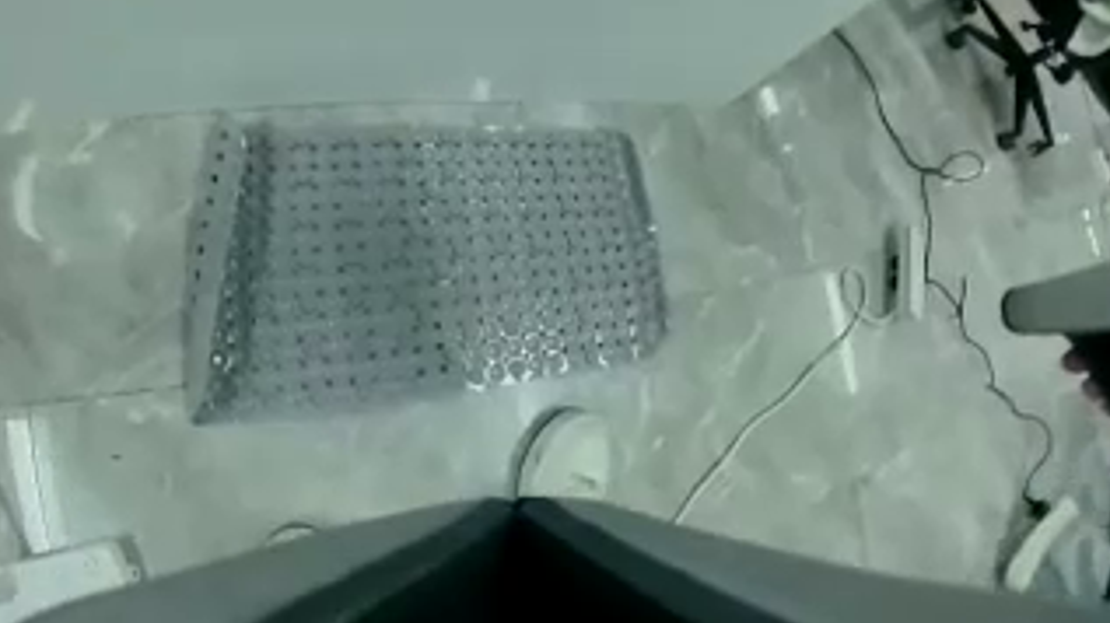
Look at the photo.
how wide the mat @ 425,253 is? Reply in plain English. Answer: The mat @ 425,253 has a width of 0.362 m.
